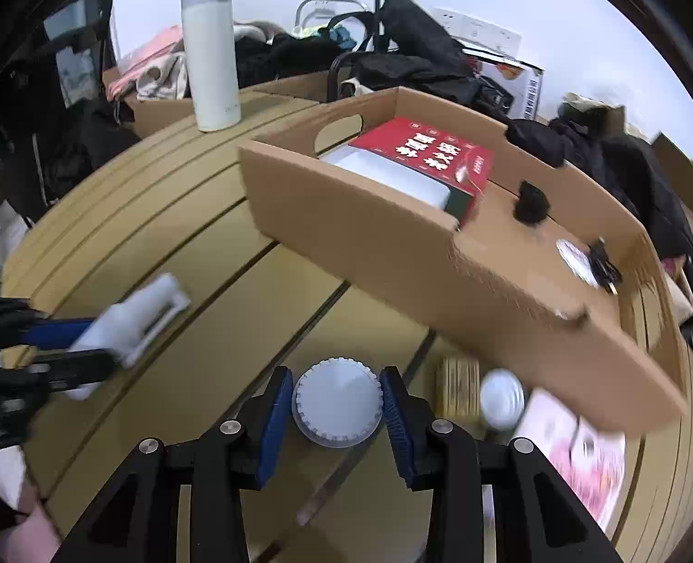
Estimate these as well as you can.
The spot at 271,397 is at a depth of 8.8 centimeters.
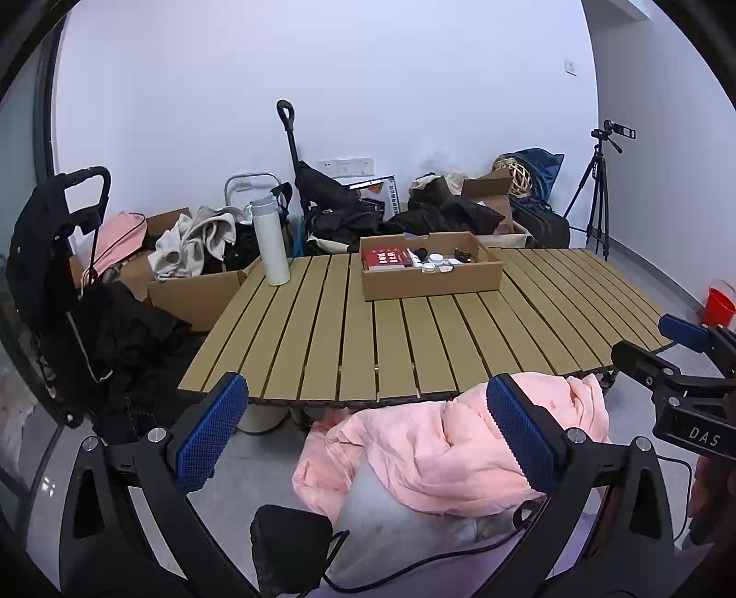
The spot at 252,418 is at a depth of 78.4 centimeters.
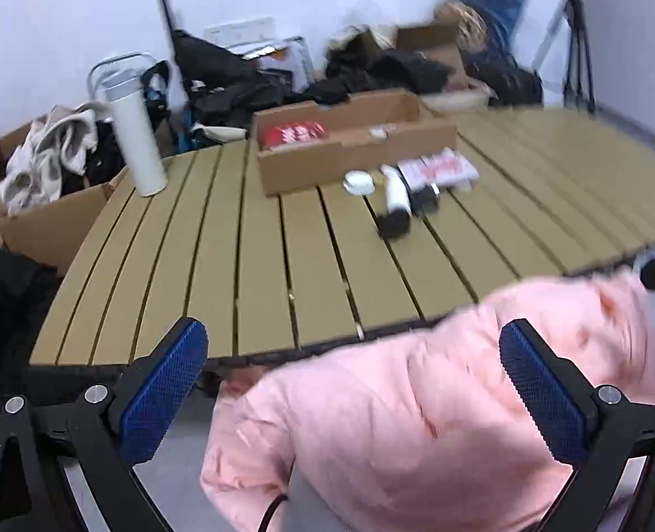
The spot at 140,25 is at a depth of 80.5 centimeters.
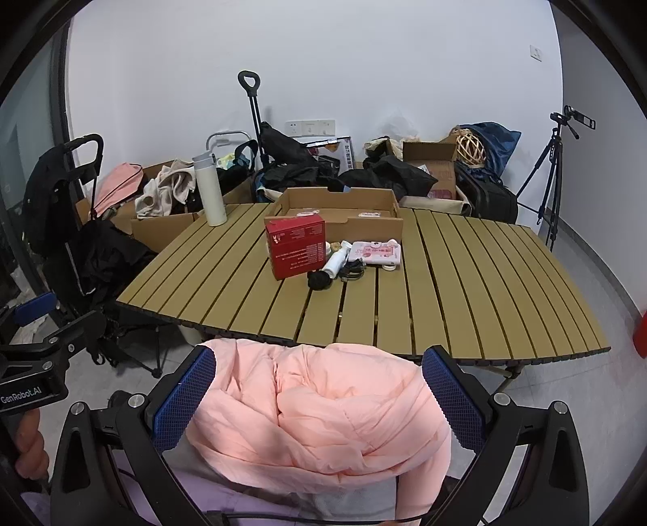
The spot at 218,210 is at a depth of 65.9 centimeters.
